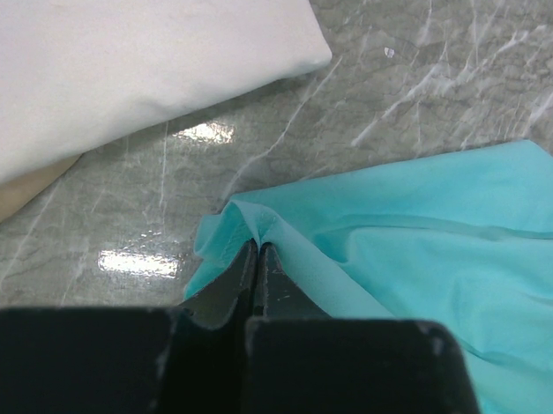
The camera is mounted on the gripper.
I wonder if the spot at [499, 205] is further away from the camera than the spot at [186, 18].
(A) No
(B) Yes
(B)
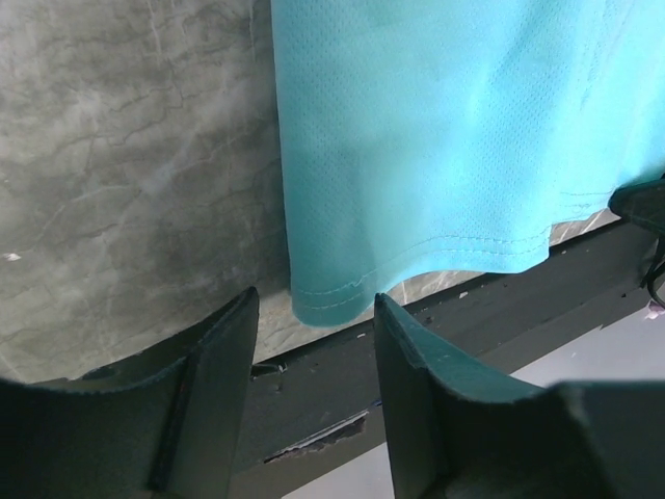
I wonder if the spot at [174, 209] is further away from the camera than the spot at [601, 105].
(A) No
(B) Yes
(A)
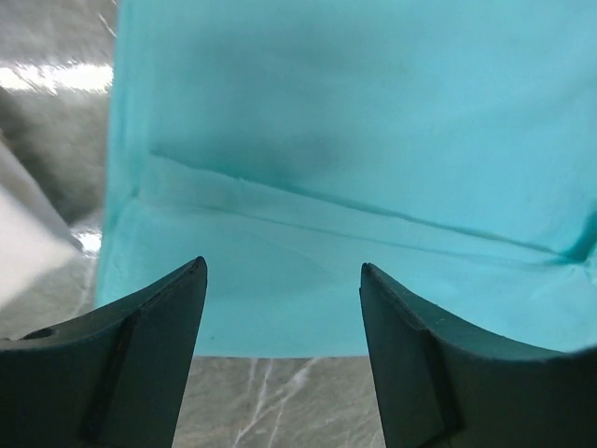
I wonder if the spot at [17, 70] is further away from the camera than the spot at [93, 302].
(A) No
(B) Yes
(A)
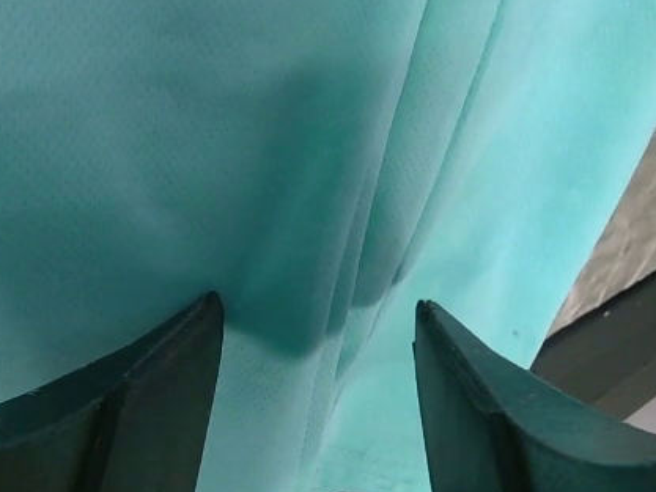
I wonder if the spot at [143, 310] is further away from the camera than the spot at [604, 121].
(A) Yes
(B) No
(B)
